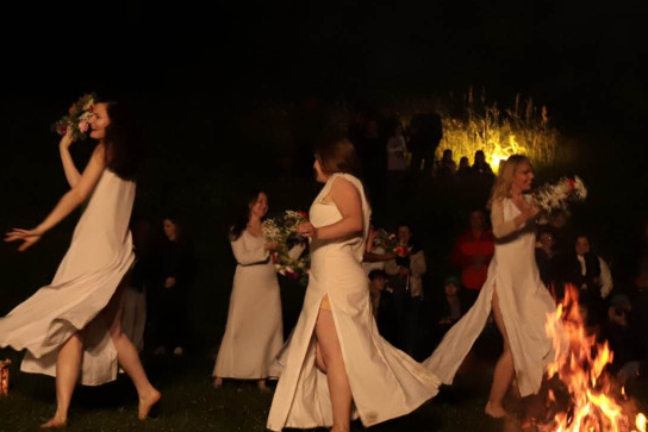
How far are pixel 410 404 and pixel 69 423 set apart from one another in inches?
103

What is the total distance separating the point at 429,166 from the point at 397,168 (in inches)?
55.6

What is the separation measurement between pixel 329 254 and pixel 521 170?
2261mm

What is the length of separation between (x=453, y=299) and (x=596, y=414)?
27.5ft

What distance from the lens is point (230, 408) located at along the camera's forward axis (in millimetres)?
11700

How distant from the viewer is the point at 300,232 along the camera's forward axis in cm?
940

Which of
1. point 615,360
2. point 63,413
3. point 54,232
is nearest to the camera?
point 63,413

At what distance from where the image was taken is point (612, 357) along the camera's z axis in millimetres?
14481

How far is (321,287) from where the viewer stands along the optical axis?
9.85 meters

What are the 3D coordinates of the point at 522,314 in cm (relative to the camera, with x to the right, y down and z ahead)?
(164, 82, 1139)

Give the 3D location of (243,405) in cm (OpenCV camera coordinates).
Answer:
(-69, 162, 1194)

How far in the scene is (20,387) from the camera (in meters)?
12.8

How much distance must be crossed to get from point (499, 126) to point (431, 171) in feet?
8.94

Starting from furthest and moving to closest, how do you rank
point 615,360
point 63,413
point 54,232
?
point 54,232 > point 615,360 > point 63,413

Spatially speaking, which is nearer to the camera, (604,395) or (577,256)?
(604,395)

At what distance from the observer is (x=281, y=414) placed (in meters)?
9.86

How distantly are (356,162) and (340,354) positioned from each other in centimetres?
138

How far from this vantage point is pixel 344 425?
9.75 m

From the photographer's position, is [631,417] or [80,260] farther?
[80,260]

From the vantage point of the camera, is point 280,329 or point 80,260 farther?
point 280,329

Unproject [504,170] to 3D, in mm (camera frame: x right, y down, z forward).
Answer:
(1506, -379, 11525)

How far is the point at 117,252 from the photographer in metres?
10.3

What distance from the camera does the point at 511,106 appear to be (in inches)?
1124
